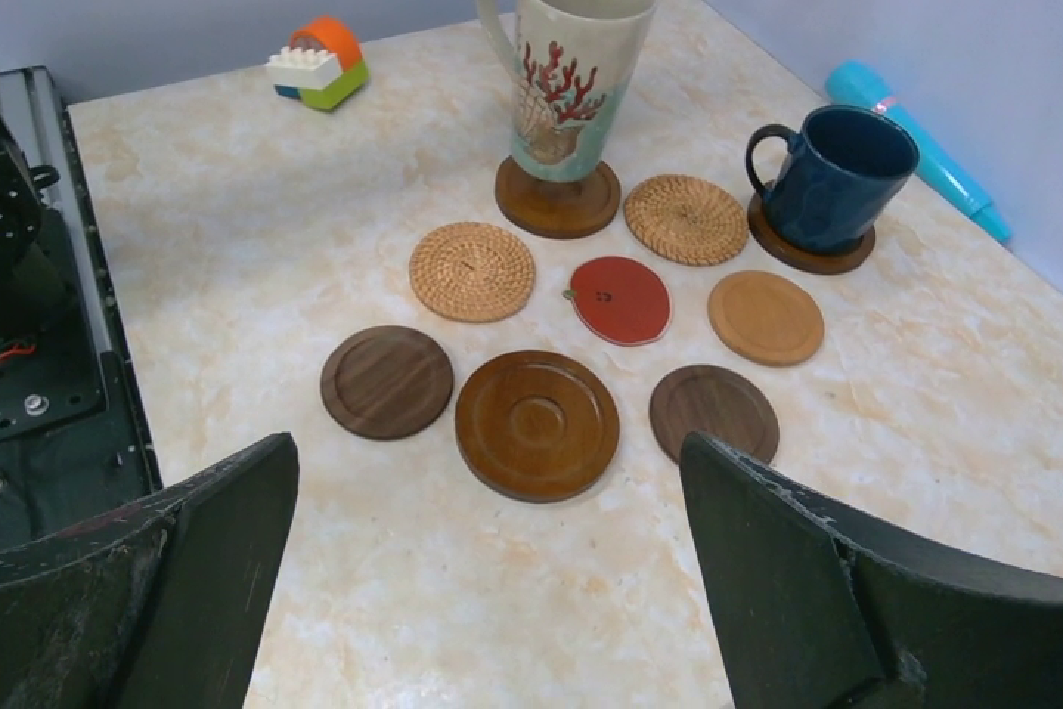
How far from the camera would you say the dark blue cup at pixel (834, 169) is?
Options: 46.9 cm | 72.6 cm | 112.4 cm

46.9 cm

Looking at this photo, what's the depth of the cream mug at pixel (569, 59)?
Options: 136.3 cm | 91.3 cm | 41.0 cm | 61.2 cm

41.0 cm

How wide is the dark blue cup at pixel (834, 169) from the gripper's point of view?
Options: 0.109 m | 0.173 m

0.109 m

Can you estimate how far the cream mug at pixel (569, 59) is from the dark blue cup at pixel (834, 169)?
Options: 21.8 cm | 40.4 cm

21.8 cm

